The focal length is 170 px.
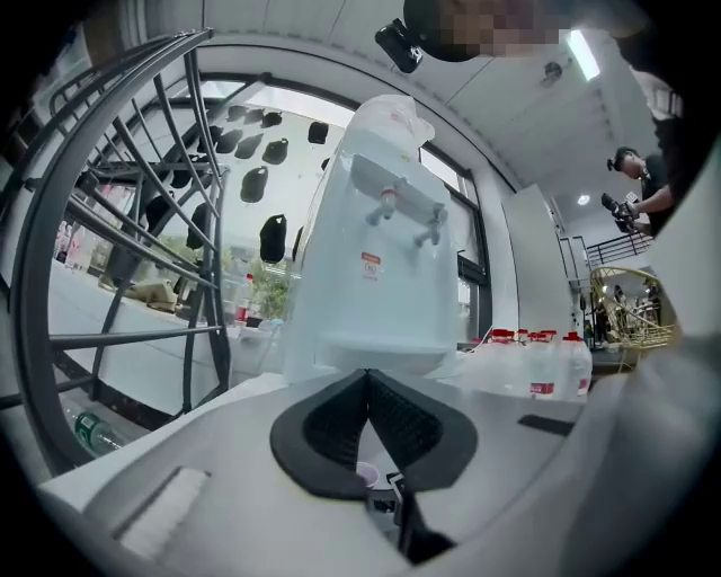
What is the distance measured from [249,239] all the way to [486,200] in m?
2.20

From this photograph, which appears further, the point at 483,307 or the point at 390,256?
the point at 483,307

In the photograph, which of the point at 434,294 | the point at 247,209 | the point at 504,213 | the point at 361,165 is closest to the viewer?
the point at 361,165

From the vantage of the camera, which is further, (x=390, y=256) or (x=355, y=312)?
(x=390, y=256)

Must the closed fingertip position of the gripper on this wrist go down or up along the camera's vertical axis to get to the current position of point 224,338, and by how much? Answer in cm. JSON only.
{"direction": "down", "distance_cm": 7.9}

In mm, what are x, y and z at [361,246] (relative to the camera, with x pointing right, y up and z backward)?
(-4, 62, -252)

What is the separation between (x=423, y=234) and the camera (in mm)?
308

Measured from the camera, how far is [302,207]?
0.87 metres

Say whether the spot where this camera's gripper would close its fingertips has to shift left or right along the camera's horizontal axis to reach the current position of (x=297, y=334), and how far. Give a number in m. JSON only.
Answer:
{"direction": "left", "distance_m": 0.077}

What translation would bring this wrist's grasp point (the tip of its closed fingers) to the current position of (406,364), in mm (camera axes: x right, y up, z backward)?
(53, -59, -122)

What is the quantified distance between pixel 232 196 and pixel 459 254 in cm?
162.0

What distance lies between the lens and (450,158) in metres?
1.68

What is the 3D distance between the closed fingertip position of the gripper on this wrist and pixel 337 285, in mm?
132

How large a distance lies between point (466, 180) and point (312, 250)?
2.46 meters

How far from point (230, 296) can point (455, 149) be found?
8.239ft

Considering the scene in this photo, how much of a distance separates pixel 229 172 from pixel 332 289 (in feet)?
1.94

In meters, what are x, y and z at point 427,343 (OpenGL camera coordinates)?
(0.111, -0.097, -0.278)

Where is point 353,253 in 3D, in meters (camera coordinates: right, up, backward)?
(-0.016, 0.050, -0.243)

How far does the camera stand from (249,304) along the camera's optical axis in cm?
58.6

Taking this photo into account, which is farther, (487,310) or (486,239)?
(486,239)

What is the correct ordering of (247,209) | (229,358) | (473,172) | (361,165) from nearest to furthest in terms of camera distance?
(361,165) < (229,358) < (247,209) < (473,172)

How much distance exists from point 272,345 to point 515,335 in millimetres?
1060

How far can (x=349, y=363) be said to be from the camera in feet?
0.64

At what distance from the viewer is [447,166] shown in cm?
170.9

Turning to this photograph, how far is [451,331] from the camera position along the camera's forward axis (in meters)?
0.30

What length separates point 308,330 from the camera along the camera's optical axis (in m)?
0.17

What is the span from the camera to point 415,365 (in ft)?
0.79
